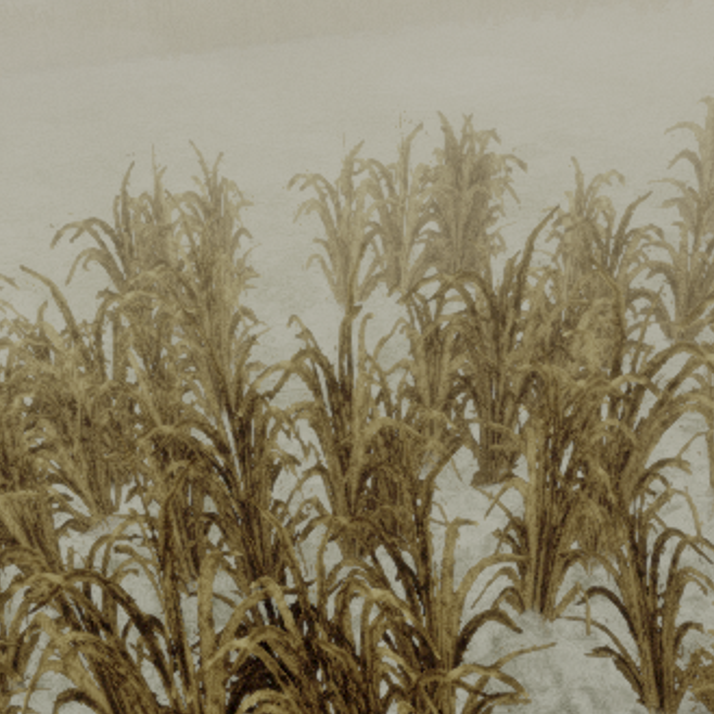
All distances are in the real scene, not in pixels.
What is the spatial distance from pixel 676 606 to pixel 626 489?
0.84 meters

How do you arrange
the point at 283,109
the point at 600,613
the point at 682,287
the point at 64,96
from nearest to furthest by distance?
the point at 600,613, the point at 682,287, the point at 283,109, the point at 64,96

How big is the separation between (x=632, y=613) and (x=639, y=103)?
505 inches

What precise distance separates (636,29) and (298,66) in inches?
367

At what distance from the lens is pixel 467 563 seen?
4535 mm

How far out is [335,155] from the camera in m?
12.6

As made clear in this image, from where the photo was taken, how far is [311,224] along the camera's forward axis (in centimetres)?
983

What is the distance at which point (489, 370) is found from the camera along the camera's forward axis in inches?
177

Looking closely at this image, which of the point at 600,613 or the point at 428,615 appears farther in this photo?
the point at 600,613

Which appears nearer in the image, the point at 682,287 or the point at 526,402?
the point at 526,402

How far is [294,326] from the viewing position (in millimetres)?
7333

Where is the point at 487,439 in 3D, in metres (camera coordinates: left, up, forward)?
(-0.83, -0.56, 4.79)

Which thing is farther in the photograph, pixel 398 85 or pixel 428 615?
pixel 398 85

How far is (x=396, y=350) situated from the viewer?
22.4 feet

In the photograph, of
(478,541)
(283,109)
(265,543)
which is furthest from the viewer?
(283,109)

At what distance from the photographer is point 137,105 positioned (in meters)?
17.2

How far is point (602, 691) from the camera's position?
3775mm

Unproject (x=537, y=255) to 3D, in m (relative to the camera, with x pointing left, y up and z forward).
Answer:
(-2.02, 1.17, 8.51)

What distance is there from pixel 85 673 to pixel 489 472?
2.98 m

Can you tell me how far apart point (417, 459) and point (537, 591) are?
0.94 meters

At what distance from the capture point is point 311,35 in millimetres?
24217

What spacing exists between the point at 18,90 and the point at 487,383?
68.4ft

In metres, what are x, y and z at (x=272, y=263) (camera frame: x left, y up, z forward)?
(1.11, 1.17, 8.76)
